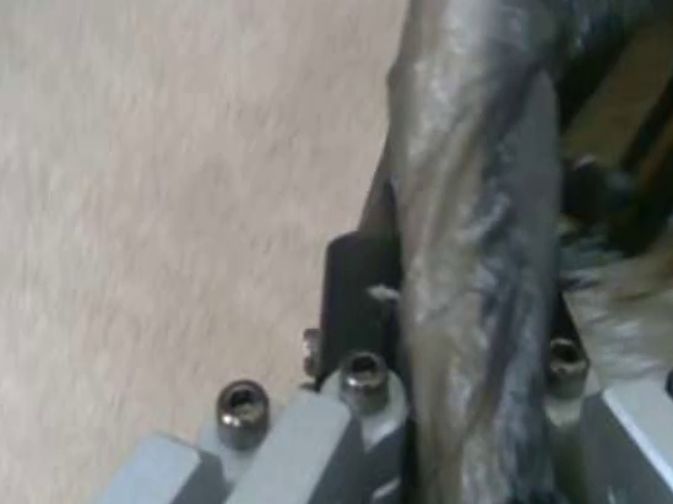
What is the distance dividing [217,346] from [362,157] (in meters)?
0.123

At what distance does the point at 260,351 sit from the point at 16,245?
15.7 centimetres

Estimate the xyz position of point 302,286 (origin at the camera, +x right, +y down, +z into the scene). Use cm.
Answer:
(-2.0, 1.5, 34.9)

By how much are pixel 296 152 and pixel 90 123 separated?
134 mm

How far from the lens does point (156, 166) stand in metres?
0.373

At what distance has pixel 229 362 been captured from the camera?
1.105 ft

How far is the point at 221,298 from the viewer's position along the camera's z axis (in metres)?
0.347

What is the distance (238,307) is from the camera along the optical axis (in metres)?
0.346

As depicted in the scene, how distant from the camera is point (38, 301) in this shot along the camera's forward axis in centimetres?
34.9

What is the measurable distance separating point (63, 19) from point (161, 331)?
0.189 metres

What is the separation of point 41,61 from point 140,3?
72 millimetres

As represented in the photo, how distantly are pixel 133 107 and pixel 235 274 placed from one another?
11.3 centimetres

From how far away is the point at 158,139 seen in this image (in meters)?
0.378

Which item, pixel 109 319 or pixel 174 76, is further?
pixel 174 76

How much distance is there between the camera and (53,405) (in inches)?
13.06

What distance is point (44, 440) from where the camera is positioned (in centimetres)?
32.6

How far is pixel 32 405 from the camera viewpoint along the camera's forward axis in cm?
33.2

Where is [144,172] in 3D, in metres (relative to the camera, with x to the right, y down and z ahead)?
(-0.119, -0.037, 0.372)

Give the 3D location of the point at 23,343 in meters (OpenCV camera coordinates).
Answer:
(-0.178, 0.039, 0.342)
